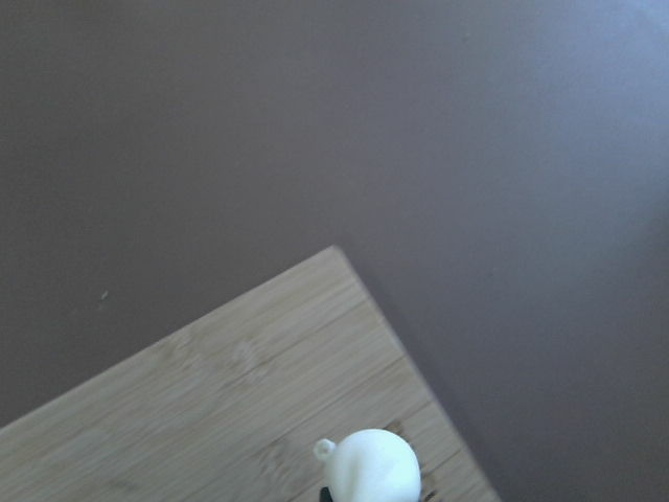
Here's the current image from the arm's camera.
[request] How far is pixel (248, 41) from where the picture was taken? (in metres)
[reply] 0.368 metres
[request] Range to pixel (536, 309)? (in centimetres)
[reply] 28.2 centimetres
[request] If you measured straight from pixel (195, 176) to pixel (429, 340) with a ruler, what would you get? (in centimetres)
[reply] 17.5 centimetres
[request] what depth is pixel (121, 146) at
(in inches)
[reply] 12.4 inches
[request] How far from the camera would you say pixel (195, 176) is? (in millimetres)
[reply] 309 millimetres
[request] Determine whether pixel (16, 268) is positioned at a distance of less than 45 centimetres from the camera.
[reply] yes
